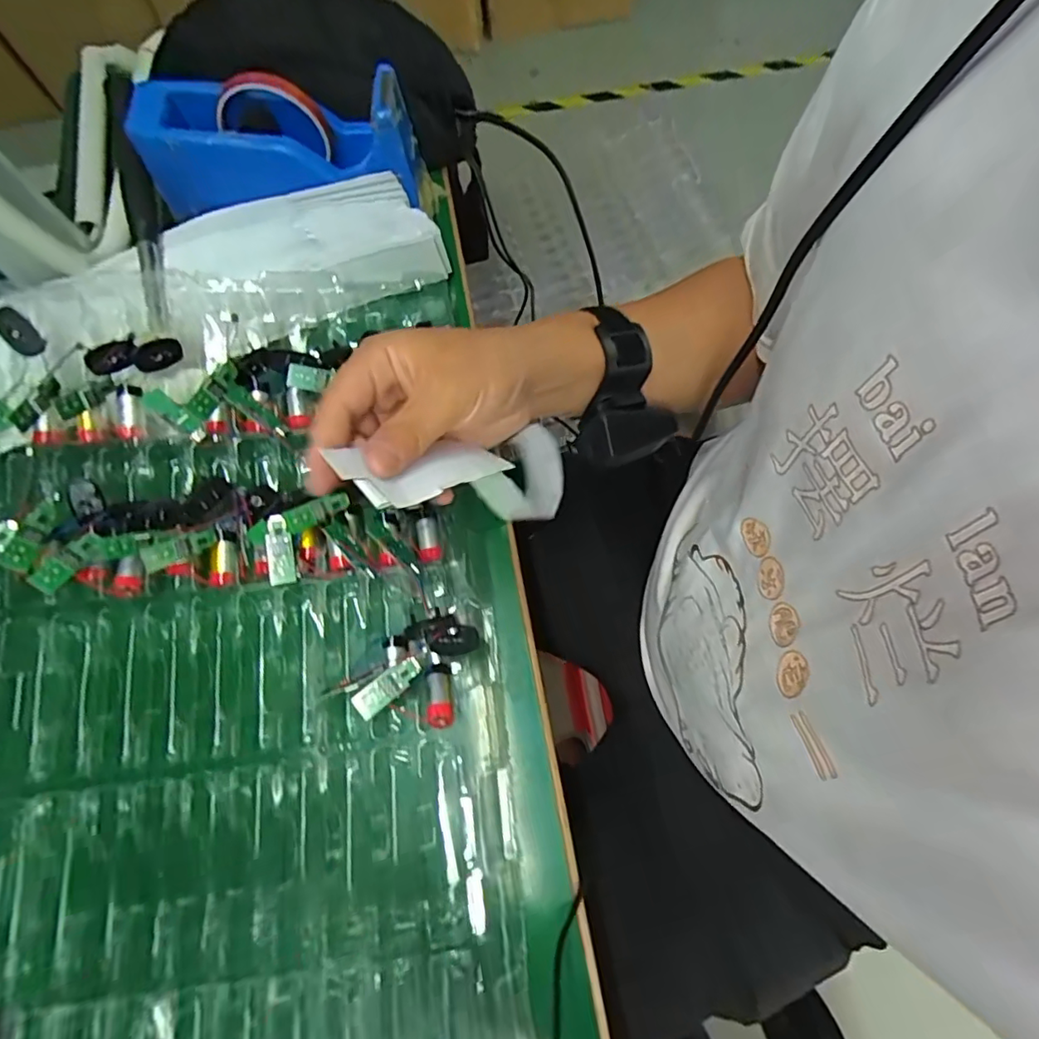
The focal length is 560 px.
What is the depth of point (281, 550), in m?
0.361
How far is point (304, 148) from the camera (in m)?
0.398
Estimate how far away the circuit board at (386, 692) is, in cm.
34.3
